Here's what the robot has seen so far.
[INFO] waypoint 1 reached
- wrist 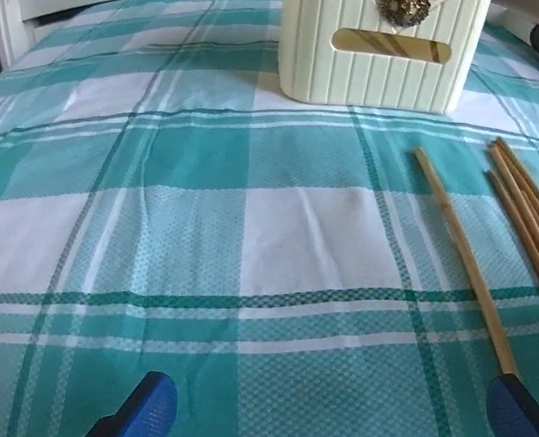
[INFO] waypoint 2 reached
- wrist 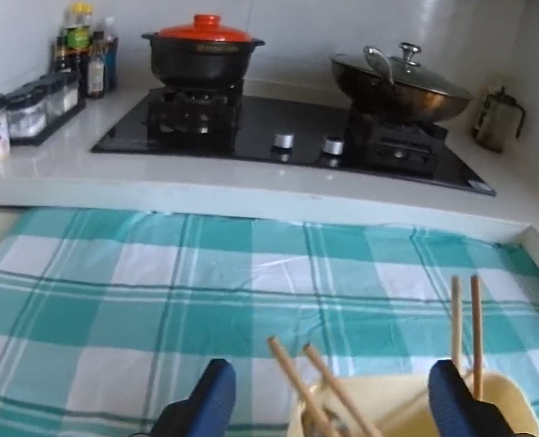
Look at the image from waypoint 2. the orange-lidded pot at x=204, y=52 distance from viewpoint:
0.676 m
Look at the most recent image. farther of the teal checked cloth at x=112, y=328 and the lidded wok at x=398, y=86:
the lidded wok
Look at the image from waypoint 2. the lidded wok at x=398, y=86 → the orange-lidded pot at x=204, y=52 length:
0.361 m
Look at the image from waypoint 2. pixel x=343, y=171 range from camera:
0.657 m
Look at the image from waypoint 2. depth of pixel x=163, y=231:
0.534 m
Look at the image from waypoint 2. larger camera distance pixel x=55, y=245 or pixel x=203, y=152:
pixel x=203, y=152
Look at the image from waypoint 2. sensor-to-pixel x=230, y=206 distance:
0.573 m
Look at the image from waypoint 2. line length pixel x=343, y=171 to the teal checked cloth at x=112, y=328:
0.449 m
